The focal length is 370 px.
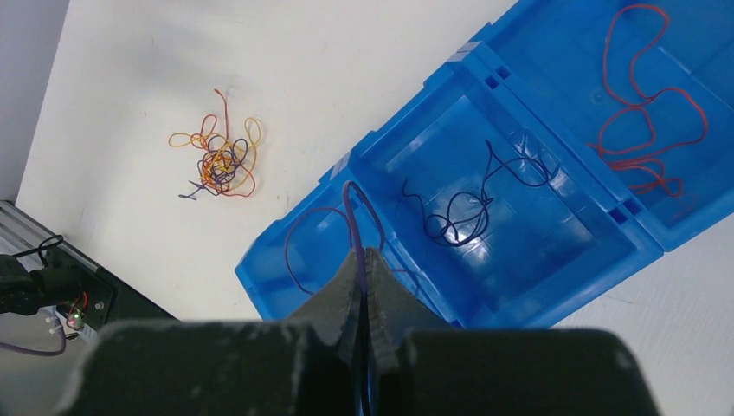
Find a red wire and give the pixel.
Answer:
[644, 113]

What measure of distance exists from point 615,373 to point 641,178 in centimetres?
39.3

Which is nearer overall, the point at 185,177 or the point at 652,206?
the point at 652,206

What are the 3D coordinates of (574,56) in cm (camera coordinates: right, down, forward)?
(20.7, -15.5, 37.1)

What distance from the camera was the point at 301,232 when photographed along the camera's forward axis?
1.543ft

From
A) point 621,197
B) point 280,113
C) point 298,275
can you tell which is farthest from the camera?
point 280,113

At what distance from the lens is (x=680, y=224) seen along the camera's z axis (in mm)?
247

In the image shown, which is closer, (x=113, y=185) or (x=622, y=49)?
(x=622, y=49)

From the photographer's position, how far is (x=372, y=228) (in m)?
0.33

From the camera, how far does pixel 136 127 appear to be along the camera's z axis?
61.9 centimetres

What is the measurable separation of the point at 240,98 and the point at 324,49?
14.4cm

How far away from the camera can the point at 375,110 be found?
455 millimetres

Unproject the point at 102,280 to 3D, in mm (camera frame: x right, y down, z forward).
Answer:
(-450, 117, 629)

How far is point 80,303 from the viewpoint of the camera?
645 millimetres

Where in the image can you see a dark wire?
(459, 208)

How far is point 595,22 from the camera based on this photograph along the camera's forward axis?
1.197 ft

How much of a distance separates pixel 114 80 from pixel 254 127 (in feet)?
1.07

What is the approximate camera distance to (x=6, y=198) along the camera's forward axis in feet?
2.59

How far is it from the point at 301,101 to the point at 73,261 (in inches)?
20.55
